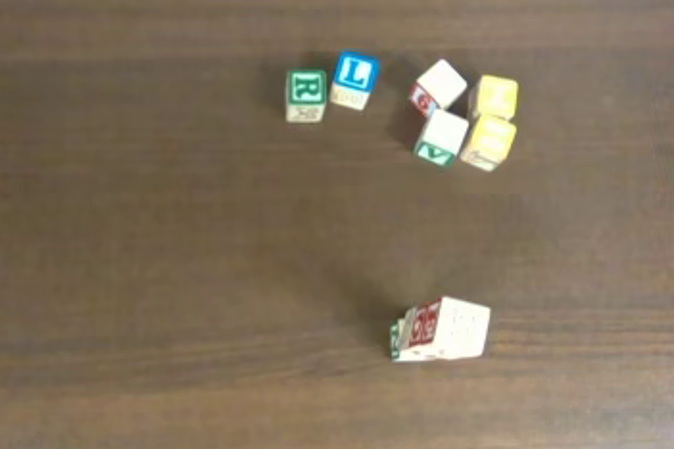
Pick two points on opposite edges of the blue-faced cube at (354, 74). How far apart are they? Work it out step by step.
Physical size ~ 4.3 cm
Endpoints: (343, 106), (362, 54)
Apparent size = sqrt((362 - 343)**2 + (106 - 54)**2) = 55 px
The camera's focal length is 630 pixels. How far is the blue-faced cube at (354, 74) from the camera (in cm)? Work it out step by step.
Distance = focal length * physical size / apparent size = 630 * 4.3 / 55 = 49.3 cm
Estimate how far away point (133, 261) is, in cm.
49.2
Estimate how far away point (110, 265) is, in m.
0.490
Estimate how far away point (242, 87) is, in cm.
52.3
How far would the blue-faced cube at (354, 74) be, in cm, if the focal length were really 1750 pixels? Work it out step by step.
Distance = focal length * physical size / apparent size = 1750 * 4.3 / 55 = 136.8 cm
